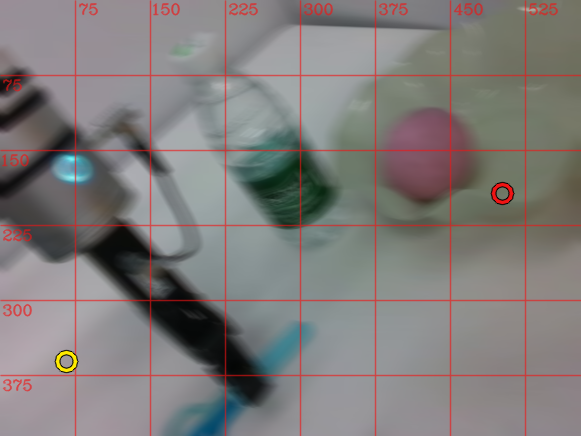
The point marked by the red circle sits 37.4 centimeters from the camera.
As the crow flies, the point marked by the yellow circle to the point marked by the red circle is 40.5 centimeters.
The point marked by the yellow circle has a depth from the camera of 51.2 centimeters.
